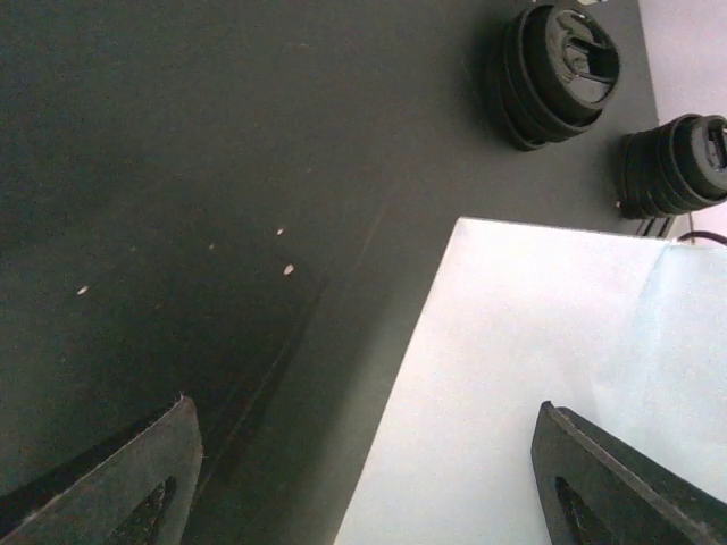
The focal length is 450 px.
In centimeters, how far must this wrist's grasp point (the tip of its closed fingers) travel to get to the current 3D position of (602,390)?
5.9

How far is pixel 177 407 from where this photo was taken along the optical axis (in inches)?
3.41

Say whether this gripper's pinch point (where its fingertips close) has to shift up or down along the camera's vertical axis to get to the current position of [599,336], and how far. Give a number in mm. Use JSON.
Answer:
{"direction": "up", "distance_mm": 17}

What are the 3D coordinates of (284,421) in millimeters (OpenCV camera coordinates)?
(-37, 67, 202)

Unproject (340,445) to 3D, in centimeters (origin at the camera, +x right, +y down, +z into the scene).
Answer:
(-1.3, 8.6, 22.4)

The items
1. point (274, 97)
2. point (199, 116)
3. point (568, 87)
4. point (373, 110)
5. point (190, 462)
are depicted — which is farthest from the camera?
point (568, 87)

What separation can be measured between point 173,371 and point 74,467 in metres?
0.110

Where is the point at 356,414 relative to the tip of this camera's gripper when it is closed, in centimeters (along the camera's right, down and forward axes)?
(-0.5, 3.9, 13.4)

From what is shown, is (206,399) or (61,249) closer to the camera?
(61,249)

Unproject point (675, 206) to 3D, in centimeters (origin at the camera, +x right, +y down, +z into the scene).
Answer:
(29.2, -6.5, 41.5)

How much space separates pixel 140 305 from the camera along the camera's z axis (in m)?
0.160

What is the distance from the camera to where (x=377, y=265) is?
9.27 inches

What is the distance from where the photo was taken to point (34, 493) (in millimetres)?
57

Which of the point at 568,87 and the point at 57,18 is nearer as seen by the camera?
the point at 57,18

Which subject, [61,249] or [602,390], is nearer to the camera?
[602,390]

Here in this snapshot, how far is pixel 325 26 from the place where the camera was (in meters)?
0.207

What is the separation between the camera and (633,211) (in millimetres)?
446

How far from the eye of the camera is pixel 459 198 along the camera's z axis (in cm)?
27.8

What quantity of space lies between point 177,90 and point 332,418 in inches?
6.28

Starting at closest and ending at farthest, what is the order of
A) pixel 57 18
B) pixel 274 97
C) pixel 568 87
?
pixel 57 18 → pixel 274 97 → pixel 568 87

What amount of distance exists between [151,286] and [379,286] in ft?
0.373

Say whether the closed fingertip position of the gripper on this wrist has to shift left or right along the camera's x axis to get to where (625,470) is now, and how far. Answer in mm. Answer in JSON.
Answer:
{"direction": "right", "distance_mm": 37}

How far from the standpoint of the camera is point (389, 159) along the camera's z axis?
0.778ft

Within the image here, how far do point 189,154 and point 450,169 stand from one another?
157 mm

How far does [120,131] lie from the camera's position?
15.4cm

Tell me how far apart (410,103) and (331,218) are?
0.086 metres

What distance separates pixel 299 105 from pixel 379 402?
15.6cm
